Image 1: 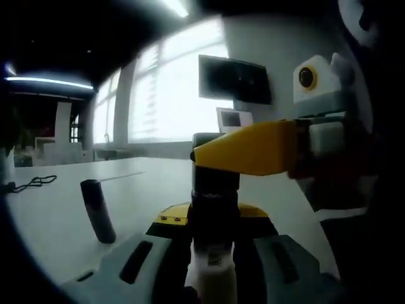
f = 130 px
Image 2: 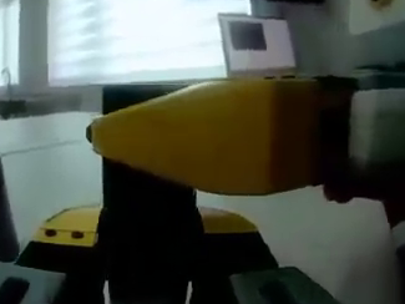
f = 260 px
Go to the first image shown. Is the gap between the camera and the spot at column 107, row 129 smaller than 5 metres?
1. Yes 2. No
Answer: 1
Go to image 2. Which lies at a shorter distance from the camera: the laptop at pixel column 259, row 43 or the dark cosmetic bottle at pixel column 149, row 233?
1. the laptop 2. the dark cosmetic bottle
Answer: 2
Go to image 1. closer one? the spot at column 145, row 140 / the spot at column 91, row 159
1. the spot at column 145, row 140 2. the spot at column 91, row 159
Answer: 1
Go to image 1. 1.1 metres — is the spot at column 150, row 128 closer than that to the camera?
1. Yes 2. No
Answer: 2
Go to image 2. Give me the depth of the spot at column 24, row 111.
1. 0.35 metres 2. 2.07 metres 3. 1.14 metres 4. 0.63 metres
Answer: 2
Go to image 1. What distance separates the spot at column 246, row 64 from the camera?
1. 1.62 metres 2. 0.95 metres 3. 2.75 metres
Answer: 2
